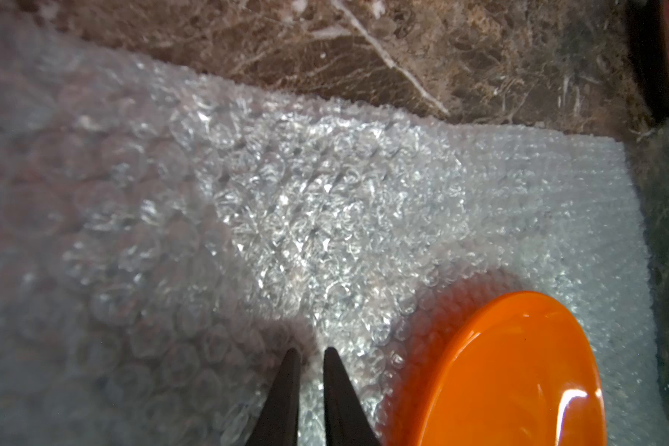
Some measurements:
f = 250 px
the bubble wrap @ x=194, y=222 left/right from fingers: left: 4.0 centimeters
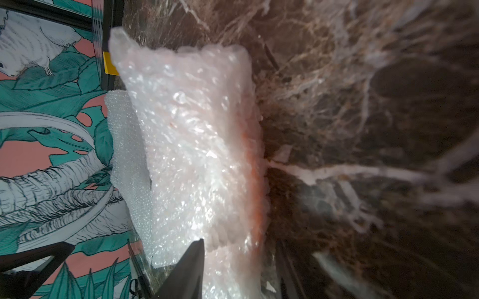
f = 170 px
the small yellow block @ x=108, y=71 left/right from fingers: left: 27.0 centimeters
